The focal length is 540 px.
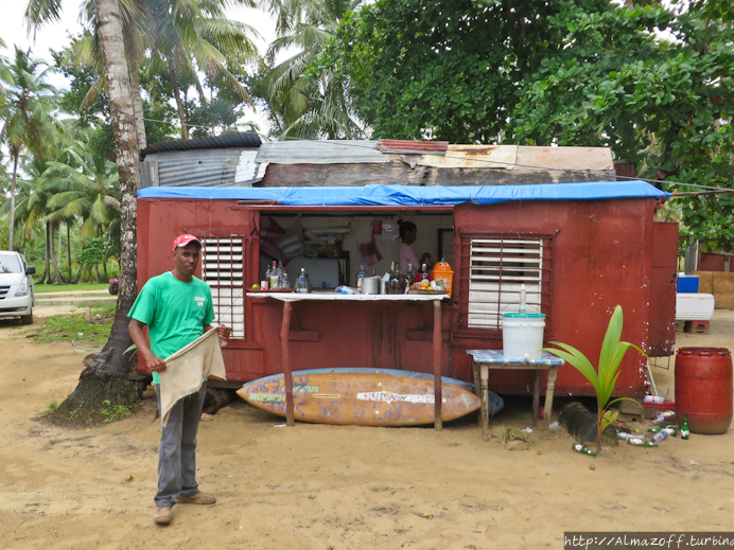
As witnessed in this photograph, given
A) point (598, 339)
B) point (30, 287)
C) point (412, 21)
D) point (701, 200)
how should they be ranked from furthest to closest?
point (30, 287) > point (412, 21) > point (701, 200) > point (598, 339)

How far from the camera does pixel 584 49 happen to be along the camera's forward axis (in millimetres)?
9230

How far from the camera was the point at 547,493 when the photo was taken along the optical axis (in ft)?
13.6

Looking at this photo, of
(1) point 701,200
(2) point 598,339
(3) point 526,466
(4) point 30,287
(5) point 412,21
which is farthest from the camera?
(4) point 30,287

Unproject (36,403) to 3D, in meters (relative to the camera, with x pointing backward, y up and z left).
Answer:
(-6.62, -1.60, 4.13)

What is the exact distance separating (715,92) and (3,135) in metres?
26.6

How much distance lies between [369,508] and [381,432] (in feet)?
5.40

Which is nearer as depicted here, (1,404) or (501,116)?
(1,404)

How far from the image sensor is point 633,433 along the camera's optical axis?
551cm

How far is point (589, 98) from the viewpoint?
8191 mm

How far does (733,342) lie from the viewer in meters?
10.9

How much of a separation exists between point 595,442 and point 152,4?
49.0ft

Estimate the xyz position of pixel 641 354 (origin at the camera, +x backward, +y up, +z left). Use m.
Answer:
(-5.72, -0.82, -2.82)

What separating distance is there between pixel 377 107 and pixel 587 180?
5.98 m

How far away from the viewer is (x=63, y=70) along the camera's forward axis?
1696 cm

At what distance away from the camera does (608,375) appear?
4.88 meters

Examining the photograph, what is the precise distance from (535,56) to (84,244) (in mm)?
36858

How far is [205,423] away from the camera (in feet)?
19.2

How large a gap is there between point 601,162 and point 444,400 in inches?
126

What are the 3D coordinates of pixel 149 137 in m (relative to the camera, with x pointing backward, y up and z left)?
(-17.45, 4.50, 7.12)

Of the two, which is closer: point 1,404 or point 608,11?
point 1,404

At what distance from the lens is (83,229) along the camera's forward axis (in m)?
30.9

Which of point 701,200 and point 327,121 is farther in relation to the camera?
point 327,121
